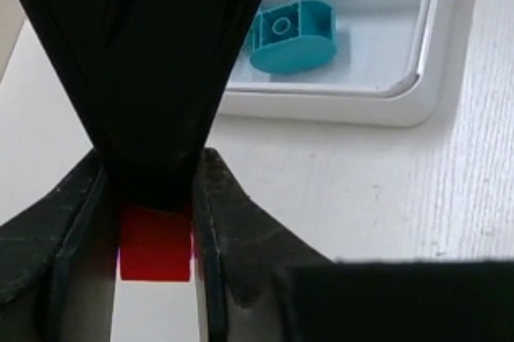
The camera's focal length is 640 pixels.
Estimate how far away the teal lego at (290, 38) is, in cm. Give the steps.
Real span ≈ 4.9 cm
Edge pixels: (284, 5), (296, 72)
Span in the image = √((296 - 284)² + (72 - 5)²) = 68 px
Depth = focal length × real span / span in the image = 640 × 4.9 / 68 = 46.1 cm
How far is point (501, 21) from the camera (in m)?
0.405
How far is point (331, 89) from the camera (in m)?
0.407
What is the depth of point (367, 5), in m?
0.450
